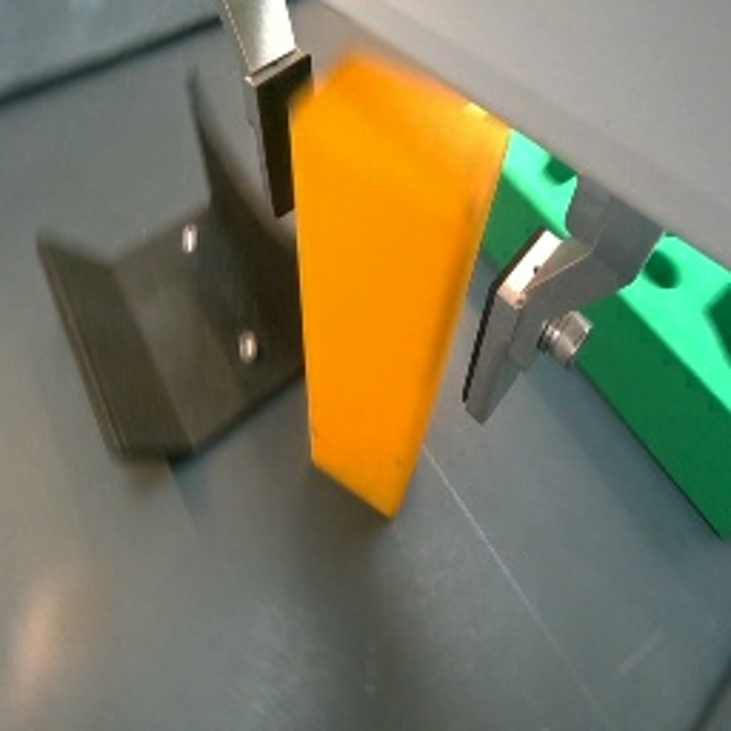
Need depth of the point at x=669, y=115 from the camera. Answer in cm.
The point at x=669, y=115 sits about 5.8 centimeters away.
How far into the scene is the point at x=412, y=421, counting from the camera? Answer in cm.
Depth: 16.1 centimeters.
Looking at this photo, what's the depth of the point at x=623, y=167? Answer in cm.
About 6.5 centimeters.
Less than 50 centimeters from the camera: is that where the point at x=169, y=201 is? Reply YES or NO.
YES
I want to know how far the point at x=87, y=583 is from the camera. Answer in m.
Close to 0.202 meters.
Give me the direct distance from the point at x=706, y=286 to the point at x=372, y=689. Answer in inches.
8.8 inches or so.
